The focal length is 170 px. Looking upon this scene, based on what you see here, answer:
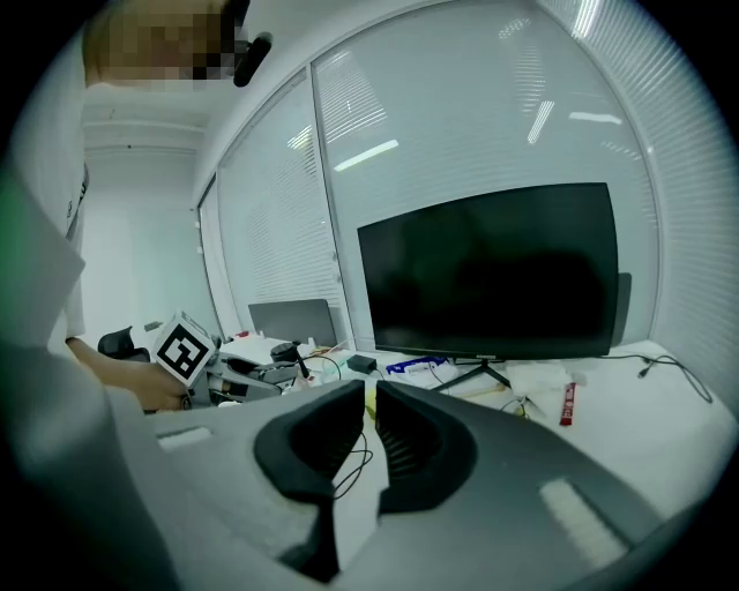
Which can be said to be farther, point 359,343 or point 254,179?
point 254,179

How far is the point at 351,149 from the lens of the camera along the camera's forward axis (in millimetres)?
580

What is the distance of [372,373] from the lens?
0.523 metres

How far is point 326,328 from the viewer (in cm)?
78.5

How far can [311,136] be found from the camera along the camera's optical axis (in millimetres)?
648

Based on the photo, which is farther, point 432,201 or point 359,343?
point 359,343

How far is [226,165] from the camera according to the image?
1072mm

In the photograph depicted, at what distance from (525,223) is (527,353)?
0.909 feet

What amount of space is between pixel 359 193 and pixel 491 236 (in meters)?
0.498

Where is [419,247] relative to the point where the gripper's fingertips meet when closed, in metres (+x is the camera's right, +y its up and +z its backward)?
(0.123, 0.163, -0.287)

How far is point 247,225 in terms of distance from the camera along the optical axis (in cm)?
101.6

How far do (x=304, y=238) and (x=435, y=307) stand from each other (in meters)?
0.676

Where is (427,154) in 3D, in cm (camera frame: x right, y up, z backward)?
(18.9, 46.1, -46.6)

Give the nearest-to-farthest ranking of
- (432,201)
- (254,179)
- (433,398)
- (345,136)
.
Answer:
1. (433,398)
2. (432,201)
3. (345,136)
4. (254,179)

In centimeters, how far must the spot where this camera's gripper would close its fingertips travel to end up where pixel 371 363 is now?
44.3

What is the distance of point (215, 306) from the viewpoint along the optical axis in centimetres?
176.1

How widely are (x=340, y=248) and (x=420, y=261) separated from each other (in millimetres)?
408

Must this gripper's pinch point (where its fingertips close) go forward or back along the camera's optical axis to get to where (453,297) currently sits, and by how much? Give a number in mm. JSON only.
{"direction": "forward", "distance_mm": 266}

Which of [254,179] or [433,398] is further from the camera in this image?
[254,179]

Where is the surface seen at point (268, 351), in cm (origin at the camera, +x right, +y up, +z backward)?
(-58.5, -33.0, -89.3)

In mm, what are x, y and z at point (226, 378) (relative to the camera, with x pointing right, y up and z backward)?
(-198, -116, -187)

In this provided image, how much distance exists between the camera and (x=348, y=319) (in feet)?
2.436

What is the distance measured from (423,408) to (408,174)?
645 mm

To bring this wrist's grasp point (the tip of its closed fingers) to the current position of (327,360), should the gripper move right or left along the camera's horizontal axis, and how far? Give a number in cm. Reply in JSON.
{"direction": "left", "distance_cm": 17.3}

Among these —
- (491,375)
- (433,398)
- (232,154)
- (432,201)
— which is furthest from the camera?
(232,154)

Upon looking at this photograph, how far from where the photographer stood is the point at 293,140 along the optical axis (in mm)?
700

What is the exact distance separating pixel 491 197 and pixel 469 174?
0.227 metres
